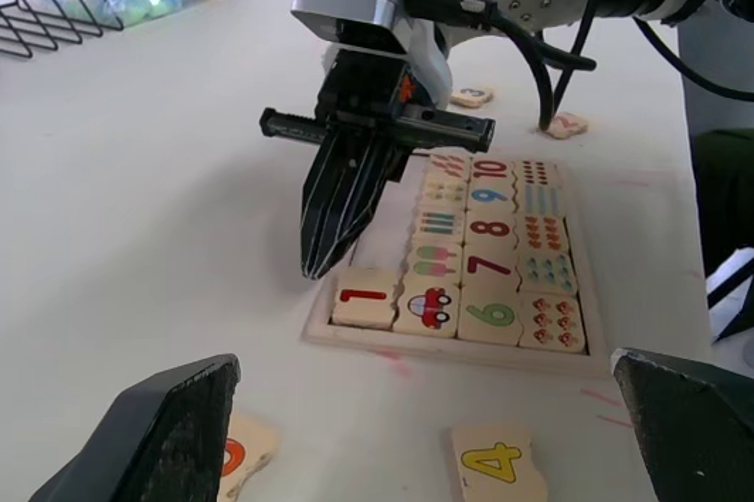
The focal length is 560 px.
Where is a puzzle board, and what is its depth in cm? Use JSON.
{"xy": [468, 270], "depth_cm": 28.4}
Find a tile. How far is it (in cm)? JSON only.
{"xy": [503, 487], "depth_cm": 18.8}
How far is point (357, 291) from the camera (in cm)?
27.1
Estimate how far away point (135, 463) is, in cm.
6.2
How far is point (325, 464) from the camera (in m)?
0.20
